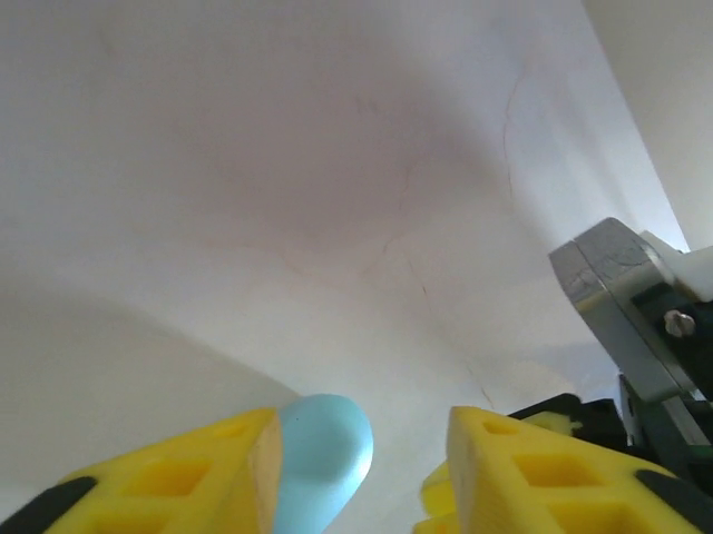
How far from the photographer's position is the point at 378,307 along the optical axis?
0.756 ft

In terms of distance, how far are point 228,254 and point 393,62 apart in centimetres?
18.0

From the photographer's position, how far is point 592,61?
0.493m

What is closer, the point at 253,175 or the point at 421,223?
the point at 253,175

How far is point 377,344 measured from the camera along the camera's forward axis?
22.4 centimetres

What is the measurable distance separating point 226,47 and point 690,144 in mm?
582

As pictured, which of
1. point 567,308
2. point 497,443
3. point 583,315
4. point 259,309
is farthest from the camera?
point 567,308

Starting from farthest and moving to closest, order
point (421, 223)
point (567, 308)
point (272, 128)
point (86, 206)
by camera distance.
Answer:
point (567, 308) > point (421, 223) > point (272, 128) > point (86, 206)

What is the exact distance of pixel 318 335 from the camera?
0.206m

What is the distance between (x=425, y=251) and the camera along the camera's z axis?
0.855 ft

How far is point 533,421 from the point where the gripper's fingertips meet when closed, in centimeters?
9.6

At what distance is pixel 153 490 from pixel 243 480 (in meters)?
0.014

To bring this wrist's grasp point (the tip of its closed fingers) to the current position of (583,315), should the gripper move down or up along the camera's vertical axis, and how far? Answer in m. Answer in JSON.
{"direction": "up", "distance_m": 0.022}

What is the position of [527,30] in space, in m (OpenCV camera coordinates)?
(0.163, -0.226, 0.416)

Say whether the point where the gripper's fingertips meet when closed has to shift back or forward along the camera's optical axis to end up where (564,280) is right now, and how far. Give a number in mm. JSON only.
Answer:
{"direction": "forward", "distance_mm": 25}

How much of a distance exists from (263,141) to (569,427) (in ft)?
0.587

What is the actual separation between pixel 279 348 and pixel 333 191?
0.288 ft

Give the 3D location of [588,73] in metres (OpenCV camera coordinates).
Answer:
(0.255, -0.212, 0.478)

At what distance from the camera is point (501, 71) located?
368mm

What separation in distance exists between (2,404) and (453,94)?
308mm

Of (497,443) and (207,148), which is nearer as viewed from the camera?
(497,443)

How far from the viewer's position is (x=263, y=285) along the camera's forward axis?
0.196 metres

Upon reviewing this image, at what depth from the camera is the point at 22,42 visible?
6.42 inches

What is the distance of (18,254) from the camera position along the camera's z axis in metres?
0.147

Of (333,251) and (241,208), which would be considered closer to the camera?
(241,208)

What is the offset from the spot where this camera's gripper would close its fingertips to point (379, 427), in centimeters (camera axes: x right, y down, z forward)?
(0.9, 4.4, 12.0)

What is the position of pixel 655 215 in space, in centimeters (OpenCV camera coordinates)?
(34.0, -5.8, 49.4)
